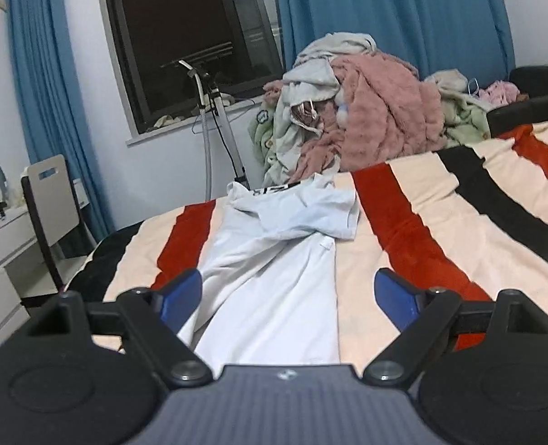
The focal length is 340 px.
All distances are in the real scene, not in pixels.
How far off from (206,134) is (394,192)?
1.133m

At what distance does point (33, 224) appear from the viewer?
3.634 feet

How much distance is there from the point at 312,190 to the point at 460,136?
91.1cm

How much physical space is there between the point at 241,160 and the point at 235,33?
765 millimetres

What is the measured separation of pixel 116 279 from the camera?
0.561 meters

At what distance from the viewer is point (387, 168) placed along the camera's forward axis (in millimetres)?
707

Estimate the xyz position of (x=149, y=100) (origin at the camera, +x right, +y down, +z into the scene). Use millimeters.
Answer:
(-754, -715, 1834)

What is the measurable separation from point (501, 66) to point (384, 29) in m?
0.809

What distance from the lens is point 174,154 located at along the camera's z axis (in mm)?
1840

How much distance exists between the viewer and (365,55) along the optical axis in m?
1.218

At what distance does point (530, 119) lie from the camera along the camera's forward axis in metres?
0.999

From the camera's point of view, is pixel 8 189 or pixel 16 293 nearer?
pixel 16 293

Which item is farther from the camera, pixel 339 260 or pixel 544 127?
pixel 544 127

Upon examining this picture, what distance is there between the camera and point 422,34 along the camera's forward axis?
149.8 centimetres

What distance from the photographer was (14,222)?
3.711 ft

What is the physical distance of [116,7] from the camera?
5.151ft

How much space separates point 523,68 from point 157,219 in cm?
196.5

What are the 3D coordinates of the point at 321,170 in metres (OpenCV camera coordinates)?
(0.183, -0.200, 1.287)

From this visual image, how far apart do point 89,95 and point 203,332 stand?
1.895 meters

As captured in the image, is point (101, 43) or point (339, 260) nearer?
point (339, 260)

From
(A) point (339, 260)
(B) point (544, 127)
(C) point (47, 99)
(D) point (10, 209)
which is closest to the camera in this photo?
(A) point (339, 260)

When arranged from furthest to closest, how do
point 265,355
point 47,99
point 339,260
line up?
point 47,99 → point 339,260 → point 265,355

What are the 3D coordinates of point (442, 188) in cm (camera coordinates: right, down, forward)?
(31.9, -6.1, 58.3)
